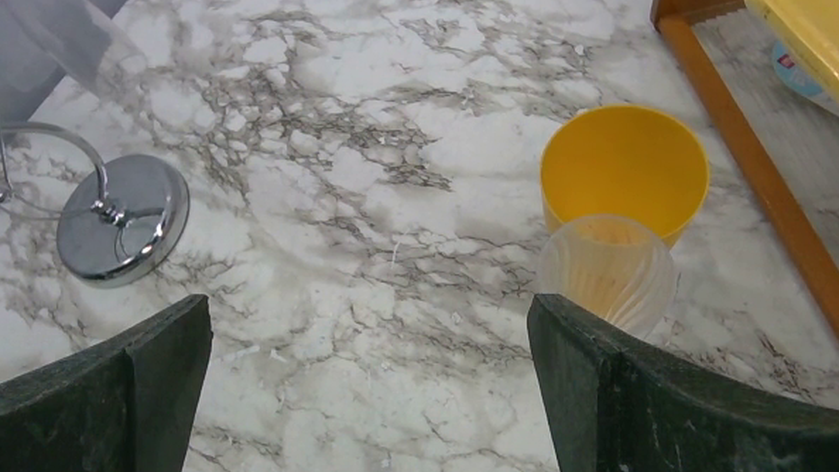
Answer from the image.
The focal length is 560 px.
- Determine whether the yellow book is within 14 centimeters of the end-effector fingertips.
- Nope
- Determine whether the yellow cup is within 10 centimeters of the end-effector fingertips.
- Nope
